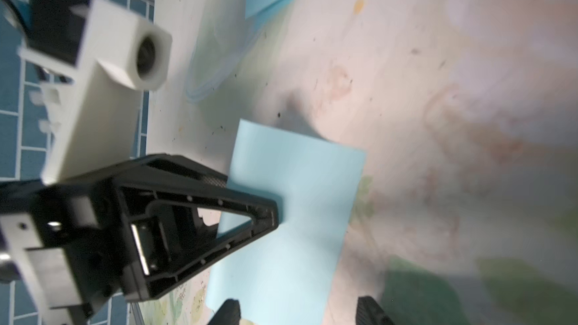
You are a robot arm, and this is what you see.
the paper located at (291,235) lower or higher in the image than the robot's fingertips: higher
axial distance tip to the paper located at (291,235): 4.5 cm
